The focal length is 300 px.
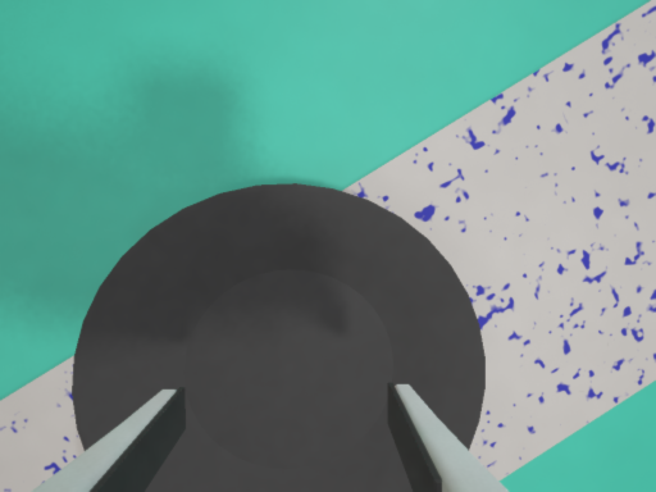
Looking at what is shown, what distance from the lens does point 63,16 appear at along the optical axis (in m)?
0.144

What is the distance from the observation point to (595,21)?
164mm

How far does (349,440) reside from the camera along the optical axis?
0.169 metres

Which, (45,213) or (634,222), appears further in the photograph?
(634,222)

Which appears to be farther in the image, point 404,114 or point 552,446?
point 552,446

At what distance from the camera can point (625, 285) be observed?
178mm

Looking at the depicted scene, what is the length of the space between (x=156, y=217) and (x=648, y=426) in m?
0.325

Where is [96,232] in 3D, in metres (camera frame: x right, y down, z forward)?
(-0.119, -0.007, 0.154)

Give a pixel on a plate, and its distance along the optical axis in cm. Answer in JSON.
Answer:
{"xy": [281, 341], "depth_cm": 16.1}

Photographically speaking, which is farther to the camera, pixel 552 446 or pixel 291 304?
pixel 552 446

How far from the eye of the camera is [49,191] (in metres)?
0.150

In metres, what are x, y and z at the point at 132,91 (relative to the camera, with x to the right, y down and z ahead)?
(-0.098, -0.077, 0.149)

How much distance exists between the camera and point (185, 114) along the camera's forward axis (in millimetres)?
152

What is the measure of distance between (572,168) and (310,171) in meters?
0.148

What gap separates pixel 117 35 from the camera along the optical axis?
14.6cm

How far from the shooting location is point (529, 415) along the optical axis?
181mm

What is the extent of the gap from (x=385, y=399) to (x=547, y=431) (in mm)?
107

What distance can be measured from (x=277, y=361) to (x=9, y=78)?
0.192 metres
